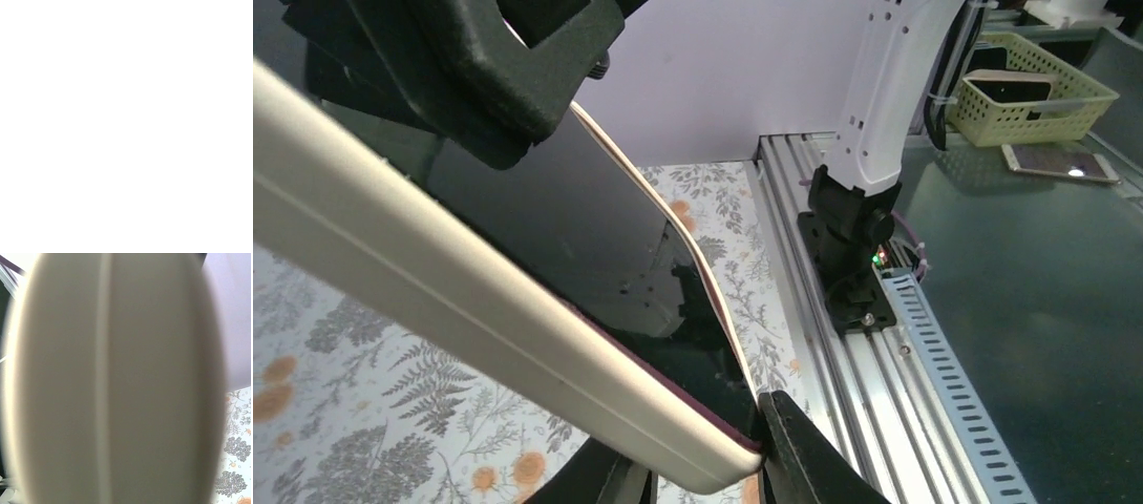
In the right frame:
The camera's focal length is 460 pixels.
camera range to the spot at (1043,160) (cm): 72.6
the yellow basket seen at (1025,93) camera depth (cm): 77.7
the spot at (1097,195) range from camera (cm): 67.7
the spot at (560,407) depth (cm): 5.0
